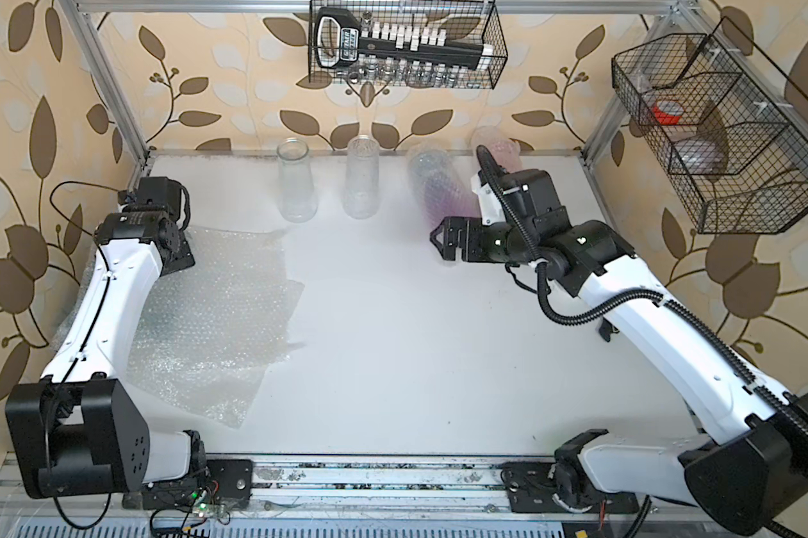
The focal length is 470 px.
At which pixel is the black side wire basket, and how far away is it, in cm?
(716, 116), 81.6 cm
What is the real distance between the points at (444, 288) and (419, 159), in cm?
30.2
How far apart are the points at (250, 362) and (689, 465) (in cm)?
65.5
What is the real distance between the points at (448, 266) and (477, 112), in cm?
40.7
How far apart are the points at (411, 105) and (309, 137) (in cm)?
27.8
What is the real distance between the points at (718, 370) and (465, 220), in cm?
33.0
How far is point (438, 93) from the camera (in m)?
1.136
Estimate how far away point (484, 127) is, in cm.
118.7
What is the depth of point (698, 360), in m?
0.438
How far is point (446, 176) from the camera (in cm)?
105.4
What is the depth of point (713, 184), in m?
0.871
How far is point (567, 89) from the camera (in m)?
1.115
